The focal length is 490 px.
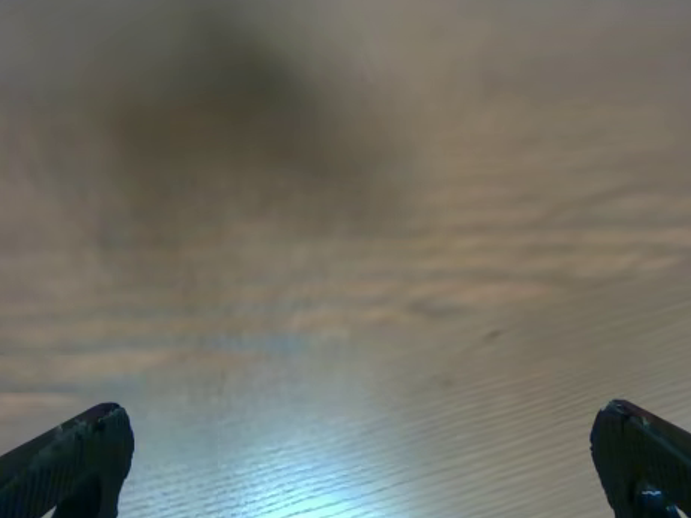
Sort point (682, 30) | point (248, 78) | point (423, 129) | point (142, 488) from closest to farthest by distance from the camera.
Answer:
point (142, 488) < point (248, 78) < point (423, 129) < point (682, 30)

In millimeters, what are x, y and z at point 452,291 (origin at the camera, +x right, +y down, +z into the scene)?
(62, 19, 278)

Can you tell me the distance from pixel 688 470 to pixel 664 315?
29.4 centimetres

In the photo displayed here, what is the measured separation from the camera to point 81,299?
0.233m

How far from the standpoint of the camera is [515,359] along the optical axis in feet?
0.928

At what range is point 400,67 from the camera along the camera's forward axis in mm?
288

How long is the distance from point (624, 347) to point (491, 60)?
20.2 cm

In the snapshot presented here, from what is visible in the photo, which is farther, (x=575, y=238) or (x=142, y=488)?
(x=575, y=238)

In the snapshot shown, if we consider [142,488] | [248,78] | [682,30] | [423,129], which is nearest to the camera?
[142,488]

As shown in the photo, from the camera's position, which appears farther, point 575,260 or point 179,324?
point 575,260

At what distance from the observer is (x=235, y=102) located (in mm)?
262

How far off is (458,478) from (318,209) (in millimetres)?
167

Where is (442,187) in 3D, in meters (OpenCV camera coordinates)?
(0.058, -0.042, 0.285)

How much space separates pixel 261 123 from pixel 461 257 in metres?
0.136

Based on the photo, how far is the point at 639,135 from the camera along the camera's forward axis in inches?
12.83

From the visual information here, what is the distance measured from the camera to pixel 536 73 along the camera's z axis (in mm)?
311

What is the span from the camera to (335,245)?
0.266 meters

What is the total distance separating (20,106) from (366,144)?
0.173 meters

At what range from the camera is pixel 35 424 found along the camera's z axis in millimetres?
223

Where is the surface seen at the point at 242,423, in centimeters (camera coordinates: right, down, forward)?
(-5.1, 8.2, 24.4)

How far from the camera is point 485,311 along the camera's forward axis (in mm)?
282

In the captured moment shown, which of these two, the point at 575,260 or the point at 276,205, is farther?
the point at 575,260

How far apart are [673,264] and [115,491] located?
35.3 centimetres
